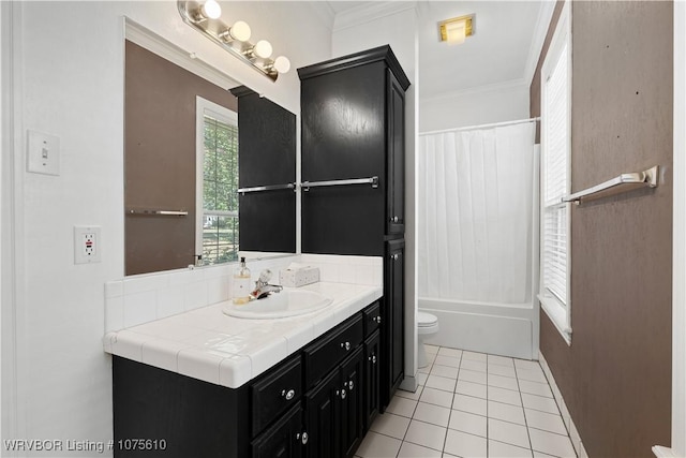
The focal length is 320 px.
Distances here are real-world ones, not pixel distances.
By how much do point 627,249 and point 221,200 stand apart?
1.63 metres

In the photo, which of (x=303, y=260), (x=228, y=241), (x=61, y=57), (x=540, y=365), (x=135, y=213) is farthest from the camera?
(x=540, y=365)

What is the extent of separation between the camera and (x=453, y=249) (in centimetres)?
314

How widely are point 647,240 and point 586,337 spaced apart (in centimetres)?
77

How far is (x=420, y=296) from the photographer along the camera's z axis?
10.7ft

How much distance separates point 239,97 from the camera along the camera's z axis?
1592 mm

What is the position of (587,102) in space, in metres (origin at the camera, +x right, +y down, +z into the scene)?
(1.15, -0.59, 1.49)

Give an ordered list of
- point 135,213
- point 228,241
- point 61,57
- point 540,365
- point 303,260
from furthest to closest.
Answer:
point 540,365 > point 303,260 > point 228,241 > point 135,213 > point 61,57

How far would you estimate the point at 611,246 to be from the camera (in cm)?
125

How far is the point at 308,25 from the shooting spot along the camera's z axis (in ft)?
6.97

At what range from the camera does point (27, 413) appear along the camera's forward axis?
0.86 meters

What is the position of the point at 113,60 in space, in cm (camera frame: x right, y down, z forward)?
(-76, -56, 105)

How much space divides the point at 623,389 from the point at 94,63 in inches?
82.7

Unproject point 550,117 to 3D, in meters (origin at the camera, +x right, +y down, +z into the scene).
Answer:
(1.59, -0.85, 2.44)

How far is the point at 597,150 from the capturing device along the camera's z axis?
1379 mm

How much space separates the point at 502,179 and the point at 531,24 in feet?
4.00

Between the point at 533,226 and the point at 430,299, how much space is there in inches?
45.3

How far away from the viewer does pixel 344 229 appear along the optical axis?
1970mm

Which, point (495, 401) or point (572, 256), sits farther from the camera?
point (495, 401)

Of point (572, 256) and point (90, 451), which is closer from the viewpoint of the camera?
point (90, 451)

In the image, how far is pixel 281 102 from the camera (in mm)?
1906

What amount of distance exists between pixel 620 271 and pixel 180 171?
1.73m
